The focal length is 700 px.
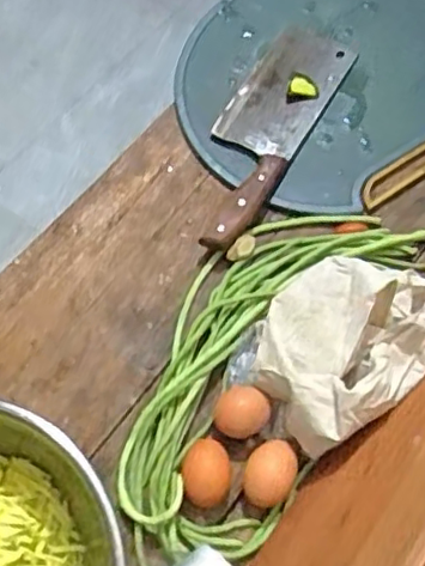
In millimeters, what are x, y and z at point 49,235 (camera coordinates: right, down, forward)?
(-163, -49, 701)

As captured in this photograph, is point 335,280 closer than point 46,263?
Yes

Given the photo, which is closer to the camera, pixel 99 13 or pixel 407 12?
pixel 407 12

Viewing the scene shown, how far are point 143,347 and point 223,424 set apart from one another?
0.345 ft

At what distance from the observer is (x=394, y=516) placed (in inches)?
19.16

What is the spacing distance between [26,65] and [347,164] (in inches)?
41.84

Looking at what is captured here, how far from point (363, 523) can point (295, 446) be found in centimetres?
10.9

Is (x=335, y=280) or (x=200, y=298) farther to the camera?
(x=200, y=298)

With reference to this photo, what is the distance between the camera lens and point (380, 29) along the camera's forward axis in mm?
786

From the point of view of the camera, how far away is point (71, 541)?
59.5 centimetres

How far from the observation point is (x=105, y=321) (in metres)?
0.671

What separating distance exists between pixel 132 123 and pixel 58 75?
0.244 metres

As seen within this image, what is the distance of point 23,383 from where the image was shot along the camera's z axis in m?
0.649

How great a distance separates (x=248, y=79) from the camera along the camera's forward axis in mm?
759

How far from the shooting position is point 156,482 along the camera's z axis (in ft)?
1.991

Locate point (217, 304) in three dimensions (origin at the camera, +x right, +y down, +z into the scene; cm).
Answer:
(0.5, 1.8, 65.4)

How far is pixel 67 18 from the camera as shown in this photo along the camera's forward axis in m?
1.588

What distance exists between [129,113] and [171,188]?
75.1cm

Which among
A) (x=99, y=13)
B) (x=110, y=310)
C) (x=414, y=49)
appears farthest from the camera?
(x=99, y=13)

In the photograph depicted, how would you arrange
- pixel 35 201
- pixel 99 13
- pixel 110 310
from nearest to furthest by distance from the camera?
1. pixel 110 310
2. pixel 35 201
3. pixel 99 13

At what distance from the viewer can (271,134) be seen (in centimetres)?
72.2

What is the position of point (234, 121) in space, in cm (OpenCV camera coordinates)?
(2.3, -17.4, 73.4)

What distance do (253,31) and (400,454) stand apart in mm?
496
